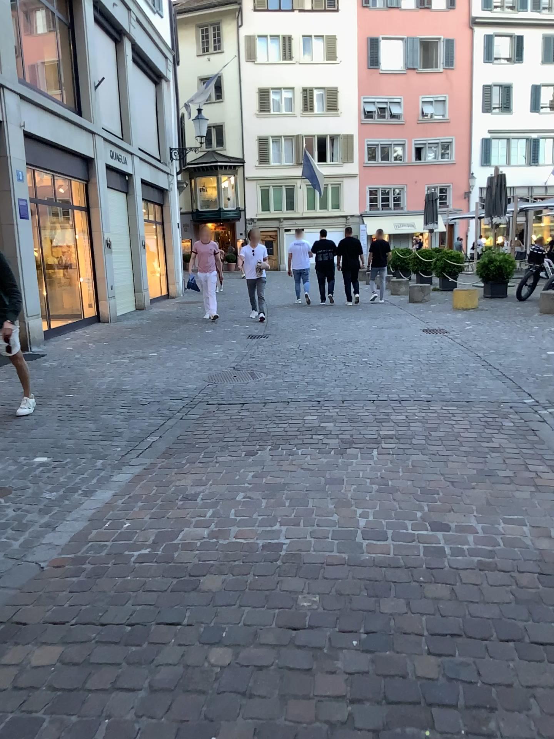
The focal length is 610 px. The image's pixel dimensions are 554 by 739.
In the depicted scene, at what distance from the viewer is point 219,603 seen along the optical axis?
2.26 meters

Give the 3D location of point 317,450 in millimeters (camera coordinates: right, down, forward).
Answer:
(272, 581, 4004)

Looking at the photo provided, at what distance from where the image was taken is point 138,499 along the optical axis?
11.0ft

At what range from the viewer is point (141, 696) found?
1.80 meters

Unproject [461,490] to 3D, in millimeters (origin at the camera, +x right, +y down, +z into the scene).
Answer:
(978, 681, 3223)

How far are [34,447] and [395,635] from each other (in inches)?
125

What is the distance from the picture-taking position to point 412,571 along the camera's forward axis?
2.42 metres

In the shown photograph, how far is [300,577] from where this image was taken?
2.41 meters

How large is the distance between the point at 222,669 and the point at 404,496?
1540 mm

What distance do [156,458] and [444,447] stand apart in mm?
1877

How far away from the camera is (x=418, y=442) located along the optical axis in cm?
408

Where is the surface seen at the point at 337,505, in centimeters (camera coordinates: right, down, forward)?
(31, 73, 310)

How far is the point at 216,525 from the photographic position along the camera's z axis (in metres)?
2.94

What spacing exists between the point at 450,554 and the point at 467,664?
700 millimetres

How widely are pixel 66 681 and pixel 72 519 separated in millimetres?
1321

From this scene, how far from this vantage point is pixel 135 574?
8.27 feet

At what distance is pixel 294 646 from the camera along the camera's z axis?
1.98 m
